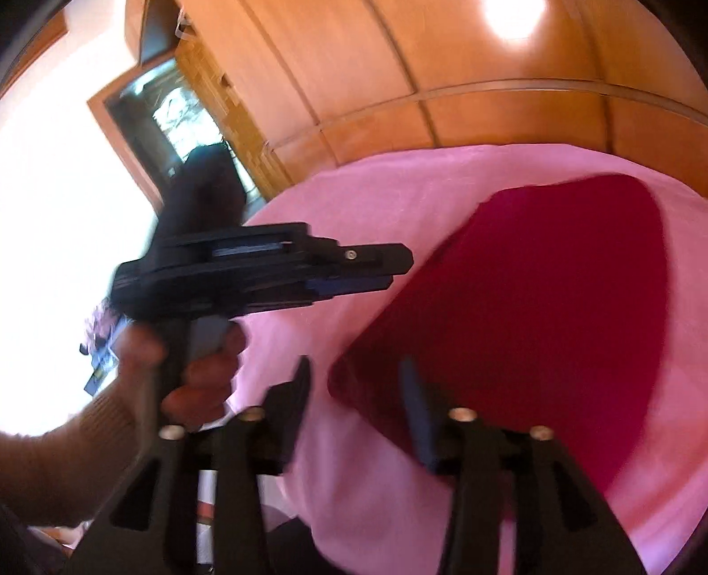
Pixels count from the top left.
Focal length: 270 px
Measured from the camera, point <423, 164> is 0.489 meters away.
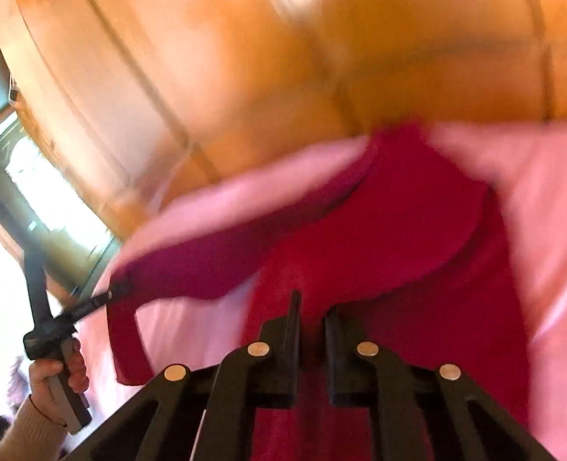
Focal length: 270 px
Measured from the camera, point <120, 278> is 0.270 meters away.
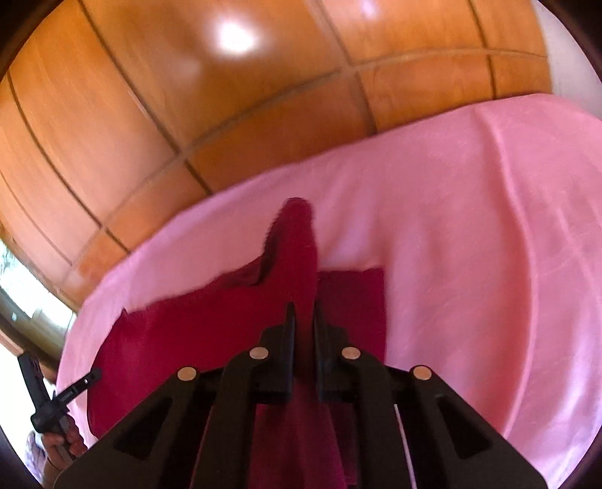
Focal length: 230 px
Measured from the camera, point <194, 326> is 0.221 meters away.
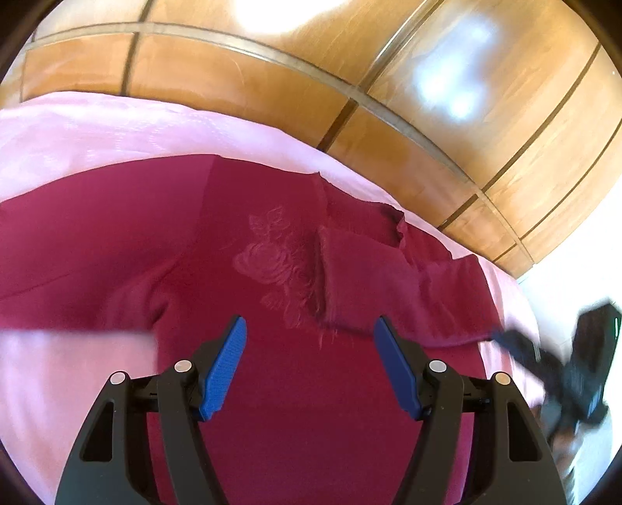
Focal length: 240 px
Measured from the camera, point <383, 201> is 0.440 meters away.
